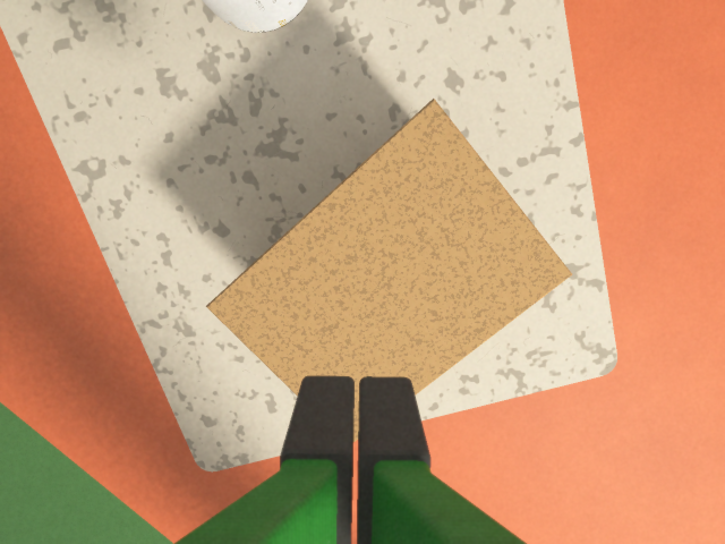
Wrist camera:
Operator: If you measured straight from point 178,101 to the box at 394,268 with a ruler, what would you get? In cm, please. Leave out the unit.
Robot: 16.7
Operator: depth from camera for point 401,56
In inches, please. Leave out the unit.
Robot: 9.3
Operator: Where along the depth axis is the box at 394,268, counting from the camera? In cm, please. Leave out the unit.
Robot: 18.3
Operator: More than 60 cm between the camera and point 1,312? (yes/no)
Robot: no
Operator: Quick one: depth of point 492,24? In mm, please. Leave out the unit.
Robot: 232
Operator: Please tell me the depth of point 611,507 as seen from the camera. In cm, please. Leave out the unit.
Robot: 31.1
